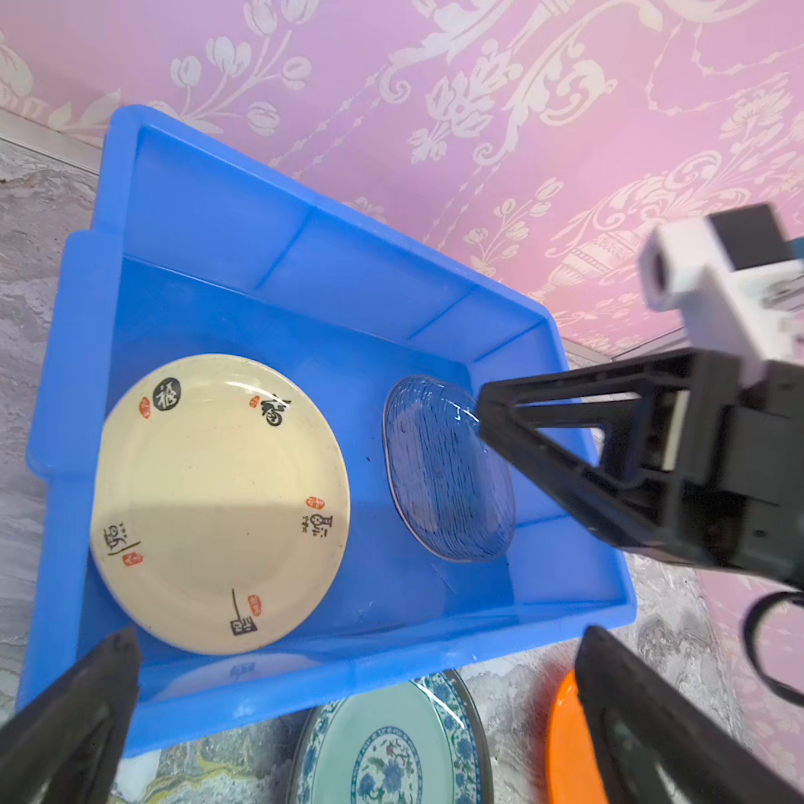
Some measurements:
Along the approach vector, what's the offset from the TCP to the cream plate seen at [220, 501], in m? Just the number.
0.140
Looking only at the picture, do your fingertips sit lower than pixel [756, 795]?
no
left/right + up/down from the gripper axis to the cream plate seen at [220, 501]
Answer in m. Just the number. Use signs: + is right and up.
[-0.077, -0.077]
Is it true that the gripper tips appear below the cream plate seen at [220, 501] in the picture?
yes
